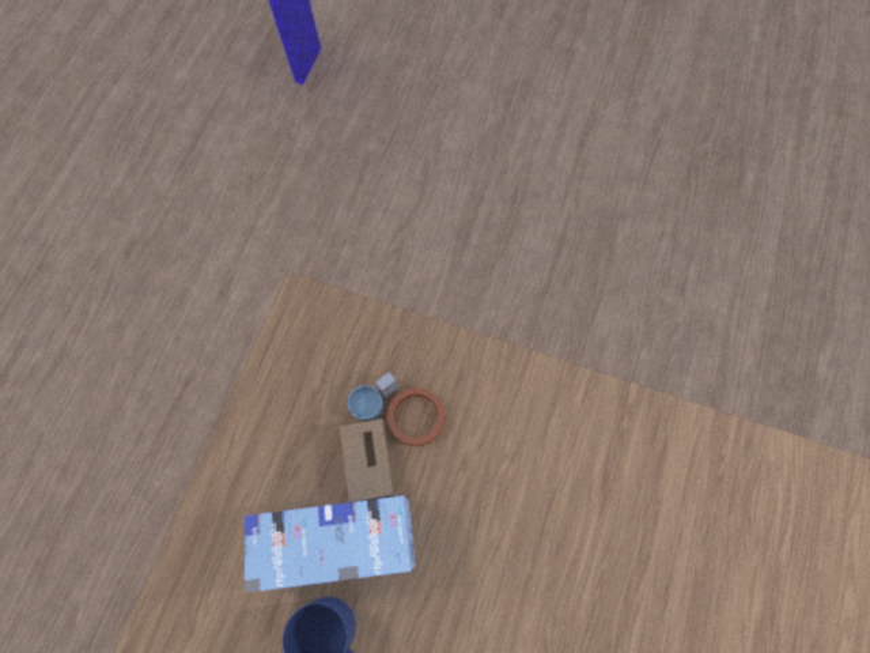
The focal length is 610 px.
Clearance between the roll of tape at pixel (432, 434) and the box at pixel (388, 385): 1.4 cm
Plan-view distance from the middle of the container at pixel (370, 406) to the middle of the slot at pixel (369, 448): 8.2 cm
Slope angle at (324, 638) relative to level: 0°
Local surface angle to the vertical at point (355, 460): 90°
